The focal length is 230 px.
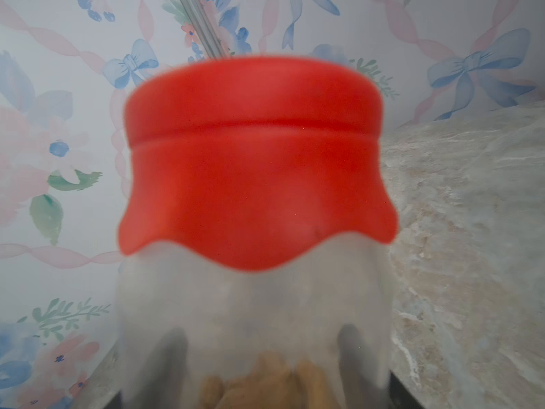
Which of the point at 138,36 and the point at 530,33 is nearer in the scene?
the point at 530,33

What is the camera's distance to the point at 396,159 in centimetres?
47.2

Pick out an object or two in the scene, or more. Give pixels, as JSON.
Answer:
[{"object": "red lid", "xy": [255, 169]}]

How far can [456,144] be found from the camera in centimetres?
43.0

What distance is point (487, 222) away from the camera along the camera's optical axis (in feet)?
1.020

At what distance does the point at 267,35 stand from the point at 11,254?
0.691 meters

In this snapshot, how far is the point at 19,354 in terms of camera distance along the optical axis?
0.380m

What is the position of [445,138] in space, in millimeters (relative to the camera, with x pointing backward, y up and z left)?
(-451, 116, -328)

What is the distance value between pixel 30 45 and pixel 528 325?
79.9cm

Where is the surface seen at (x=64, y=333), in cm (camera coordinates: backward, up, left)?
(-42.7, -23.7, 40.9)

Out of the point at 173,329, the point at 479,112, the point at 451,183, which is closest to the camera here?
the point at 173,329

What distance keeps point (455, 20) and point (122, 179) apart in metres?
0.725

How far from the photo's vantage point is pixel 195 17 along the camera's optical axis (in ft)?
2.051

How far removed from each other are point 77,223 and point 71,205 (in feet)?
0.118

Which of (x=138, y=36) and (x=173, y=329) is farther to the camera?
(x=138, y=36)

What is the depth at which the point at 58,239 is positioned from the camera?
16.74 inches

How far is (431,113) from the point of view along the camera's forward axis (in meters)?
0.544

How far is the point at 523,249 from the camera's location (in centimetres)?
27.2
